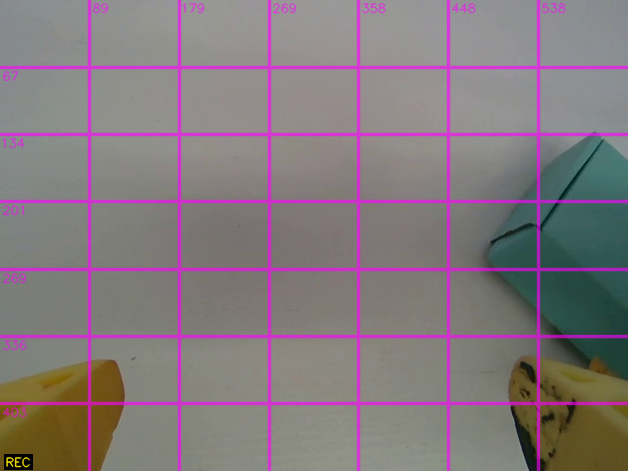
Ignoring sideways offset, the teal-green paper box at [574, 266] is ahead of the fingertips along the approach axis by 12.2 centimeters.
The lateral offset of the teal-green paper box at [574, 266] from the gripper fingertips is 14.7 centimeters right.
